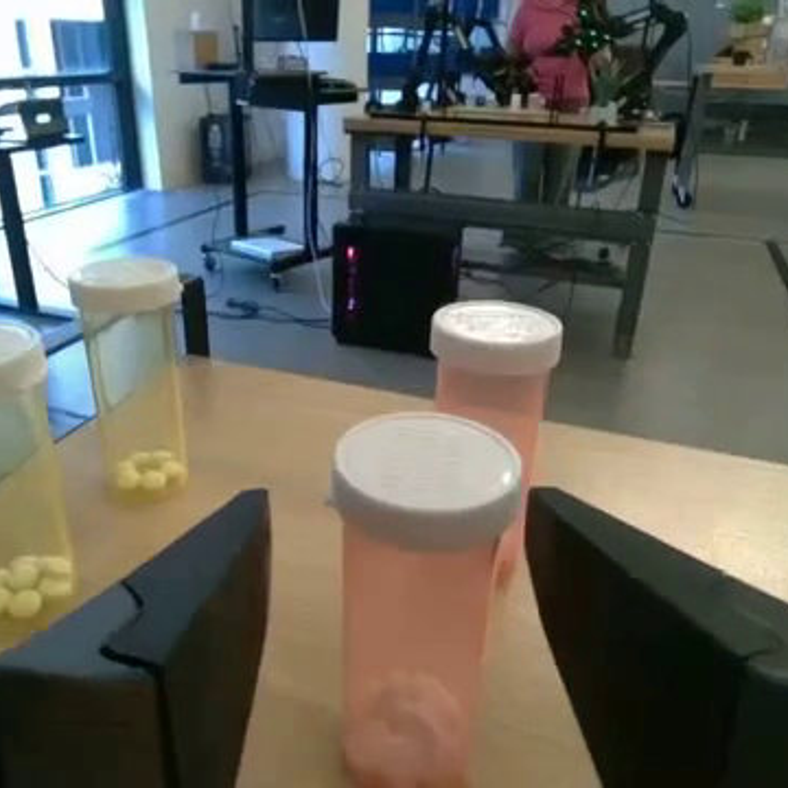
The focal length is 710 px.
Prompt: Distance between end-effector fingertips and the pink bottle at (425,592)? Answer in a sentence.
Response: Measured from the fingertips, the pink bottle at (425,592) is 1.5cm away.

